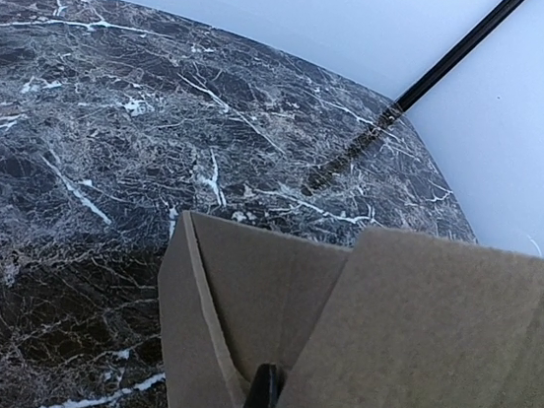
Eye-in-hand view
(1) Tell me the distance between the camera and the spot at pixel [415, 134]. Reply in plain English.
Solution: From where the picture was taken, the spot at pixel [415, 134] is about 78.5 centimeters away.
(2) The spot at pixel [483, 162] — depth? Reply in plain English.
Solution: The spot at pixel [483, 162] is at a depth of 72.6 centimeters.
(3) Estimate how far from the lens the spot at pixel [186, 199] is. Reply in plain English.
Solution: From where the picture was taken, the spot at pixel [186, 199] is about 30.0 centimeters away.
(4) Depth estimate for the spot at pixel [397, 64], please. Reply in plain English.
Solution: The picture puts the spot at pixel [397, 64] at a depth of 76.9 centimeters.
(5) For this image, determine the depth of the spot at pixel [303, 67]. Reply in plain English.
Solution: By my estimate, the spot at pixel [303, 67] is 61.2 centimeters from the camera.
(6) In terms of distance to the camera, which is greater: the spot at pixel [253, 88] or the spot at pixel [26, 304]? Reply in plain English.
Solution: In this photo, of the spot at pixel [253, 88] and the spot at pixel [26, 304], the more distant one is the spot at pixel [253, 88].
